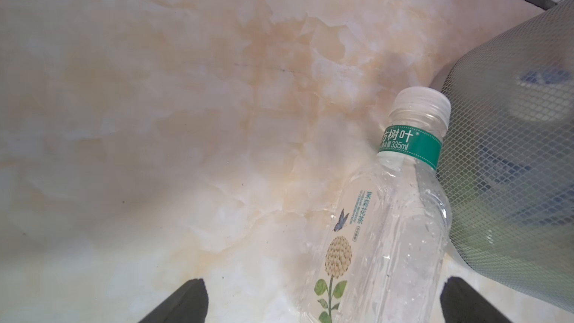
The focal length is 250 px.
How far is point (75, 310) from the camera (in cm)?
11.4
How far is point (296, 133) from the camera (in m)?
0.169
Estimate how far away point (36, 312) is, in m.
0.109
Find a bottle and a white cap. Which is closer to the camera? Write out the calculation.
Bottle: pixel (369, 295), depth ≈ 13.4 cm
White cap: pixel (421, 99), depth ≈ 16.4 cm
Depths: 13.4 < 16.4
Closer to the camera: bottle
